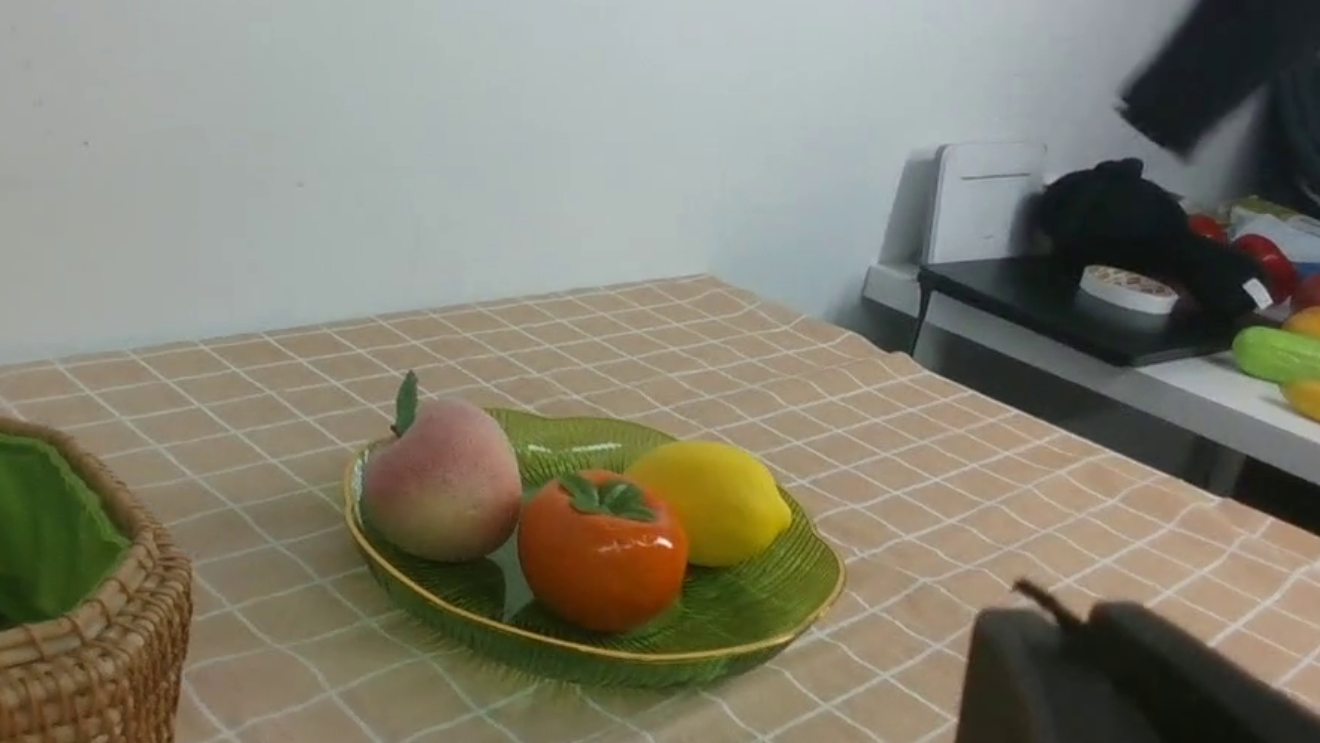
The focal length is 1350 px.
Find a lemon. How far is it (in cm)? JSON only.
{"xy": [703, 477], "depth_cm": 67.6}
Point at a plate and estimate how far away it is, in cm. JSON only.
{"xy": [749, 604], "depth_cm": 65.6}
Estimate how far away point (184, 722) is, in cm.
53.4
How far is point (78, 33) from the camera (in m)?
0.787
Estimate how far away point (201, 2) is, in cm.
82.9
